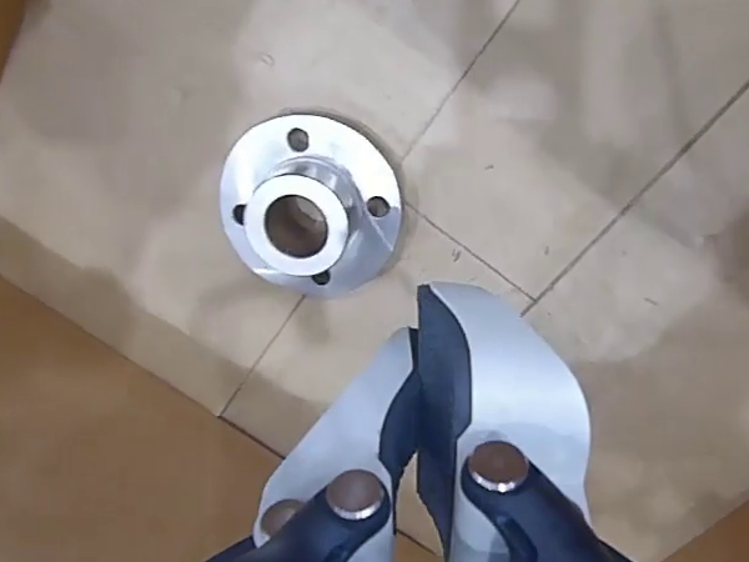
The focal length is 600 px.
The real width of the small shiny metal flanged bushing seen at 310,197 is roughly 59 millimetres.
Relative to the camera, the small shiny metal flanged bushing seen at 310,197 sits at a depth of 181 millimetres.
